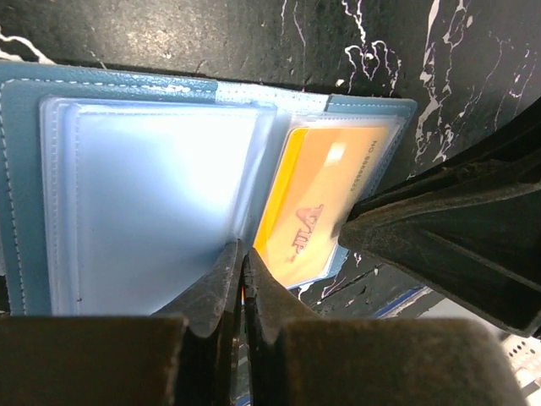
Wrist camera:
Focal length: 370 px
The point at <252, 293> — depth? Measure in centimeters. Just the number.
9.3
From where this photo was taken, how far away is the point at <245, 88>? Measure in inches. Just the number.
4.6
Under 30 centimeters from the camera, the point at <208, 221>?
yes
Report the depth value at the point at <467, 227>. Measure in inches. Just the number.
5.8
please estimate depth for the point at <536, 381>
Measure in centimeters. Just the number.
67.4
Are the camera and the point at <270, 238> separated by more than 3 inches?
yes
